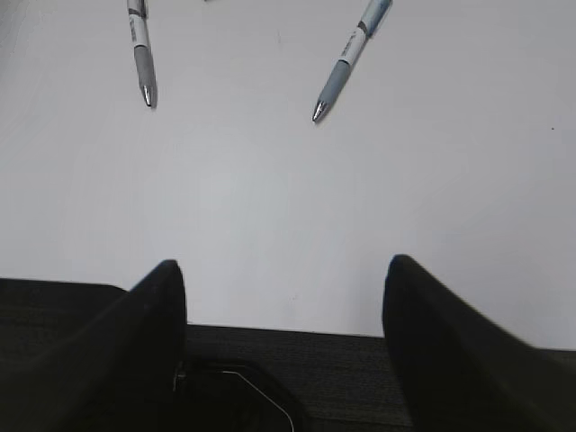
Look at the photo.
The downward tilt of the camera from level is 75°.
